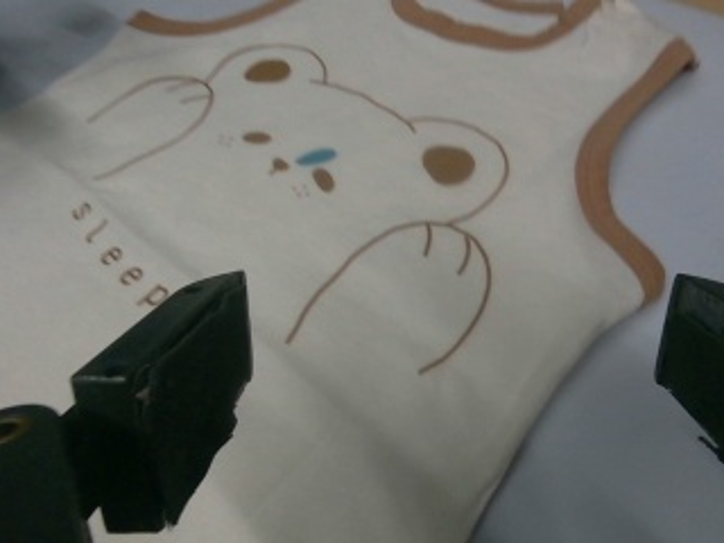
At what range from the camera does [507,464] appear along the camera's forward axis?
0.410 ft

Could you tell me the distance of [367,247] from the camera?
0.567ft

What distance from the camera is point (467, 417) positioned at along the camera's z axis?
0.438 ft

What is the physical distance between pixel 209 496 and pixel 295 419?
0.093 feet

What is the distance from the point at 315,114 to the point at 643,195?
0.139 metres

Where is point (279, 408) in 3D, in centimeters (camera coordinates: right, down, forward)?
(-2.3, 3.9, 14.2)

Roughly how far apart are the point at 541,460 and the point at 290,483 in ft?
0.216

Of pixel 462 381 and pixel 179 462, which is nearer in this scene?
pixel 179 462

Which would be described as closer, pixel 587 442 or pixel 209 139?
pixel 587 442

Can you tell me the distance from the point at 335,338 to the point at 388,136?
0.311ft

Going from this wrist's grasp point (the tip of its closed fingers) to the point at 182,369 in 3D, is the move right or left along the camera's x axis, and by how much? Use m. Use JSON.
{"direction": "left", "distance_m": 0.044}

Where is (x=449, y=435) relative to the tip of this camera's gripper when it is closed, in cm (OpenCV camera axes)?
(0.5, 3.8, 2.0)

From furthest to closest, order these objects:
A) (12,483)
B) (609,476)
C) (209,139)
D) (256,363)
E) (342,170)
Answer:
(209,139) > (342,170) > (256,363) > (609,476) > (12,483)

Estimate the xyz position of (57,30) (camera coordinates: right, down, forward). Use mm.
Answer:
(-174, -139, 296)

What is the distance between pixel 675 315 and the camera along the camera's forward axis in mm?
84

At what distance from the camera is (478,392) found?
5.40 inches

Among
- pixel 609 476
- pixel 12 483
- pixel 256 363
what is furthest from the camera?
pixel 256 363

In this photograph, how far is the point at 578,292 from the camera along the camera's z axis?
15.1 cm

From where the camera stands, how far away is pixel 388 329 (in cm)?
15.3

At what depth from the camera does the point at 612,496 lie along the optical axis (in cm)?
11.7

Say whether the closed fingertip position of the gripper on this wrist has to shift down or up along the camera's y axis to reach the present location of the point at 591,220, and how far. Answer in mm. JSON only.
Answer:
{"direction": "up", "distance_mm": 24}

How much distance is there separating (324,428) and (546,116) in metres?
0.154

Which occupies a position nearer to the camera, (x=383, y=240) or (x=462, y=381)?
(x=462, y=381)

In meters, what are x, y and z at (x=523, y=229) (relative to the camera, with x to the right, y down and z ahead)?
(0.057, -0.015, 0.168)

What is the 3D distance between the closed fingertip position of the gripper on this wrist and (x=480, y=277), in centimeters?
5.3

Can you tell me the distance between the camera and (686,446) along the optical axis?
0.397ft

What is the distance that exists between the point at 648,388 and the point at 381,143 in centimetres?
13.3
